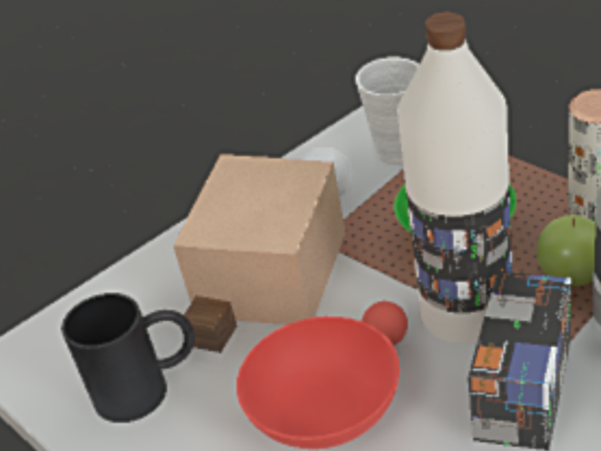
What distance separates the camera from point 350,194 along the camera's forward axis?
1.209 m

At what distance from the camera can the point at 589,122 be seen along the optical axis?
1.029 meters

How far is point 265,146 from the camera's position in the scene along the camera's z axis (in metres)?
2.589

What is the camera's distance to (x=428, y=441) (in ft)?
3.092

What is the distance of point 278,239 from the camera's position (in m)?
1.024

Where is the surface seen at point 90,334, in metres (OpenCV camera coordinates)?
(-0.180, 0.096, 1.018)

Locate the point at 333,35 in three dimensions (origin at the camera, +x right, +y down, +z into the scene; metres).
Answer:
(0.086, -0.486, 2.911)

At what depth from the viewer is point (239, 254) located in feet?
3.362

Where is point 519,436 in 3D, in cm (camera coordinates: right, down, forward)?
(18.0, 17.5, 91.1)

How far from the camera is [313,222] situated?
104.9 cm

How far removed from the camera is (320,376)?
101.2cm

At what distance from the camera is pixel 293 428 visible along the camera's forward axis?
97.2 cm
